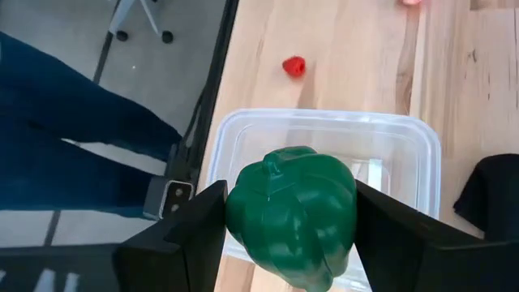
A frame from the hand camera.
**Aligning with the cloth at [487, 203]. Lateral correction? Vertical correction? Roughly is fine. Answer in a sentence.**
You'd go 0.17 meters right and 0.06 meters down.

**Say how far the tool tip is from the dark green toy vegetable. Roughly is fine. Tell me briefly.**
About 0.03 meters.

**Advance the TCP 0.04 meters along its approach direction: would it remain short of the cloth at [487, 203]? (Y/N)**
Y

